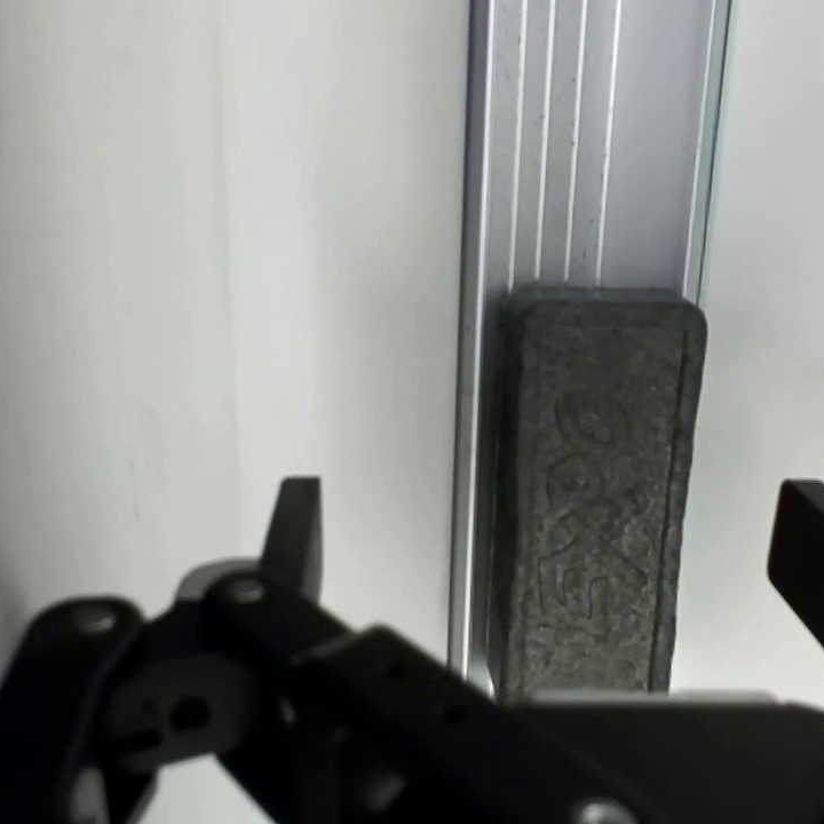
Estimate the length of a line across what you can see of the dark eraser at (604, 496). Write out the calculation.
Real size ≈ 5.0 cm
Endpoints: (498, 491), (684, 500)
Size in the image = √((684 − 498)² + (500 − 491)²) = 186 px
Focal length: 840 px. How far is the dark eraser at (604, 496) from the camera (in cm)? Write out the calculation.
Depth = focal length × real size ÷ size in the image = 840 × 5.0 ÷ 186 = 22.6 cm
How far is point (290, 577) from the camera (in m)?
0.12
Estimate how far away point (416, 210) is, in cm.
32.4
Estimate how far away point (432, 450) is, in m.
0.34
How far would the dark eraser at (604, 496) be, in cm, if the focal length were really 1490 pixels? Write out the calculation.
Depth = focal length × real size ÷ size in the image = 1490 × 5.0 ÷ 186 = 40.1 cm
